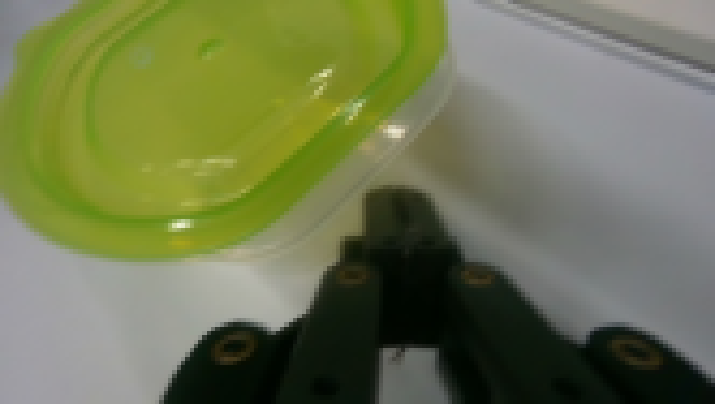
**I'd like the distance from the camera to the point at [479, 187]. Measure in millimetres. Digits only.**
121

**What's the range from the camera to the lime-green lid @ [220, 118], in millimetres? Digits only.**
146

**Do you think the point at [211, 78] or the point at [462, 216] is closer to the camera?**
point at [462, 216]

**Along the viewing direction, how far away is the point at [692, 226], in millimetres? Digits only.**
102

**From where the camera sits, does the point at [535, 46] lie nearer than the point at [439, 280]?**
No.

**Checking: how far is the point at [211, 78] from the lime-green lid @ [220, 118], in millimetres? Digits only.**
29

